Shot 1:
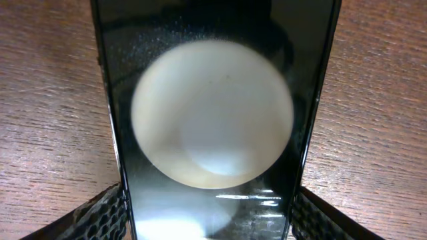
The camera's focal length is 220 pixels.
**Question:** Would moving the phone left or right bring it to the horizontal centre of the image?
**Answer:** left

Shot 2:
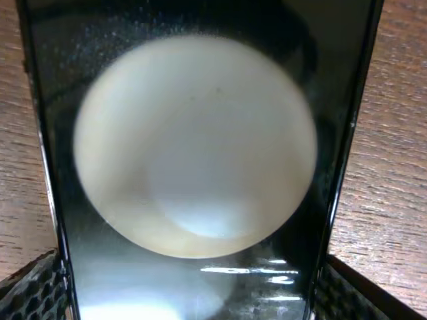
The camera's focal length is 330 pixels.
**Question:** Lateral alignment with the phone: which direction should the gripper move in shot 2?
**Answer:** right

